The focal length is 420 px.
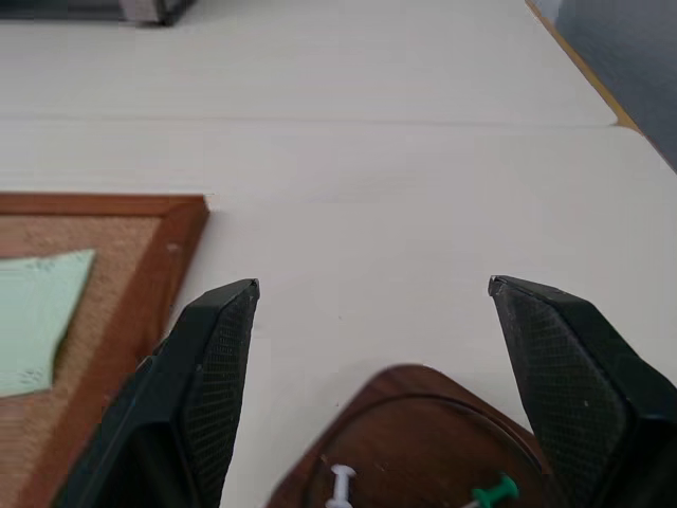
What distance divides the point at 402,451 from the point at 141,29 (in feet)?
1.676

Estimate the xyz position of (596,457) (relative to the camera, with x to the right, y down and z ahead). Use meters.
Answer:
(0.040, 0.031, 0.064)

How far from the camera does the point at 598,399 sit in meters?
0.063

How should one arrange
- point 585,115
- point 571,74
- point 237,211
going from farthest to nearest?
point 571,74, point 585,115, point 237,211

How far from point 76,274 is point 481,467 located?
0.196 metres

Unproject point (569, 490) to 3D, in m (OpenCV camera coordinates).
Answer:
(0.040, 0.040, 0.070)

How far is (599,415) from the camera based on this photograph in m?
0.063

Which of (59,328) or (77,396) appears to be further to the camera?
(59,328)

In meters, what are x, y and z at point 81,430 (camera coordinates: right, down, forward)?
(-0.091, 0.064, 0.149)

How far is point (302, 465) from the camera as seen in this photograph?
0.146 meters

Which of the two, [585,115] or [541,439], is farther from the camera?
[585,115]

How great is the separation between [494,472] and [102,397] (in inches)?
5.72

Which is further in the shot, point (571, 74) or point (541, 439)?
point (571, 74)

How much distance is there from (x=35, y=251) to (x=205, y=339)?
194 mm

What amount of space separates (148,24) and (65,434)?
1.558 ft

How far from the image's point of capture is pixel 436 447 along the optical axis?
0.146 metres

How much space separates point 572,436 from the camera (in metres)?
0.069

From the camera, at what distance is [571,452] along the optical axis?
0.229ft

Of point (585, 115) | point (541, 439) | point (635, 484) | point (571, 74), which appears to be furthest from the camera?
point (571, 74)

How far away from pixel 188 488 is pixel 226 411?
0.016 m

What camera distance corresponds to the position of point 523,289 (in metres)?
0.089

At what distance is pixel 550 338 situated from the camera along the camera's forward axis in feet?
0.250

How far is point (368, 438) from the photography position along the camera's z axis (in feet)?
0.489
